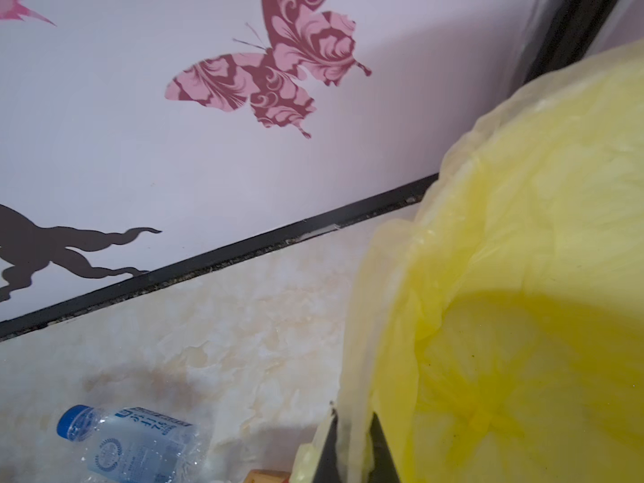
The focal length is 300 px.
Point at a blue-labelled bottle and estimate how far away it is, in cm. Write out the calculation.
Position in the image: (146, 448)
Opposite edges: (59, 421), (199, 468)
Size in pixels = √((199 - 59)² + (468 - 421)²) = 148 px
Physical size ≈ 16.2 cm
Distance = focal length × physical size / size in pixels = 300 × 16.2 / 148 = 32.8 cm
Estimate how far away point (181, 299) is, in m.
0.414
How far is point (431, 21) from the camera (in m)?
0.277
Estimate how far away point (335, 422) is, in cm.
8.2
